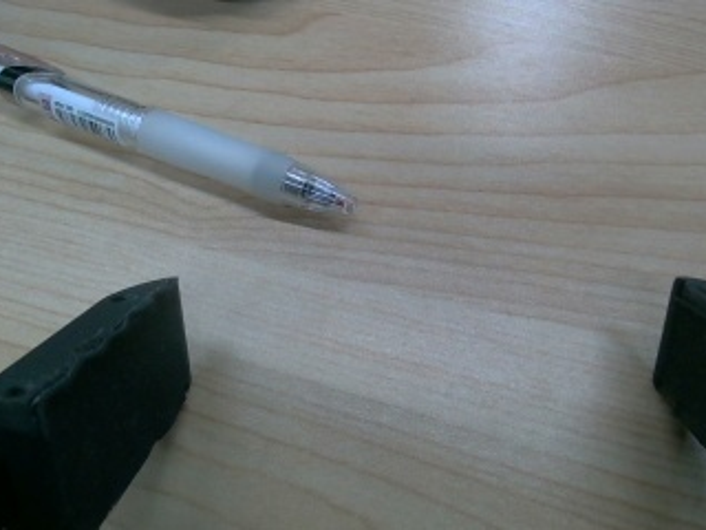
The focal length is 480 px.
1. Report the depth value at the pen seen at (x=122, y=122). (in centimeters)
The depth is 11.7 centimeters.
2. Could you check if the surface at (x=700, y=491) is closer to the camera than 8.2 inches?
yes
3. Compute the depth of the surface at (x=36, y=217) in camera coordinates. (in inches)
4.6 inches or so.
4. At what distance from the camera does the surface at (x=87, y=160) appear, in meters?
Somewhere near 0.125 meters.
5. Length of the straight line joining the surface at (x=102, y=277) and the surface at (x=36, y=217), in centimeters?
I get 2.5 centimeters.
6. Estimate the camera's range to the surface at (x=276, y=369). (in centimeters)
I'd estimate 9.8 centimeters.
